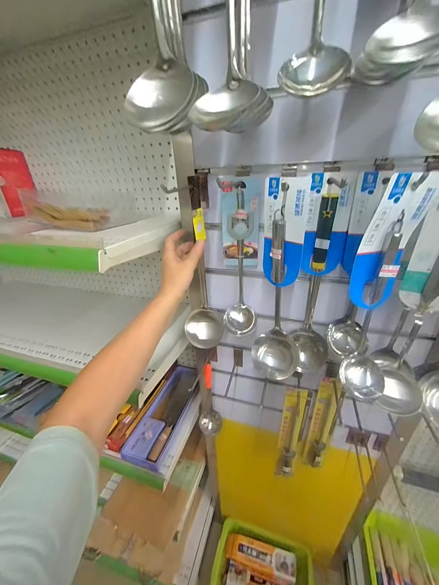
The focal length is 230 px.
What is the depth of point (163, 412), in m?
0.729
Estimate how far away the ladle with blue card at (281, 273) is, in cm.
41.2
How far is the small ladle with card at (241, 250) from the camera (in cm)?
46.5
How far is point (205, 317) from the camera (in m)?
0.457
